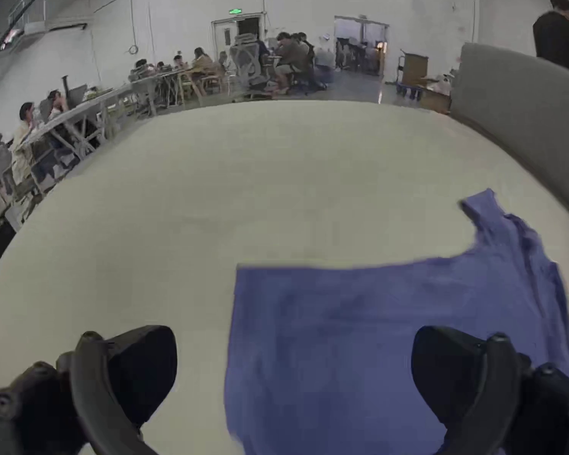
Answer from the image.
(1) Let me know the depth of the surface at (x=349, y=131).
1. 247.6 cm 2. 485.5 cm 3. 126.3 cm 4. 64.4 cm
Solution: 4
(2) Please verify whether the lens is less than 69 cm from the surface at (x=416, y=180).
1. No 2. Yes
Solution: 2
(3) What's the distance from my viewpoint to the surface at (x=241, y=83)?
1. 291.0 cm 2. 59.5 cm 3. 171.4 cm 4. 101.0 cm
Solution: 1
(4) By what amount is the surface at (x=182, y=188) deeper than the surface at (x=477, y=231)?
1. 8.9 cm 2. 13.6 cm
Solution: 2
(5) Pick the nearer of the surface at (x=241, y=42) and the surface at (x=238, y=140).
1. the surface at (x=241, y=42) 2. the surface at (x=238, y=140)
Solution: 2
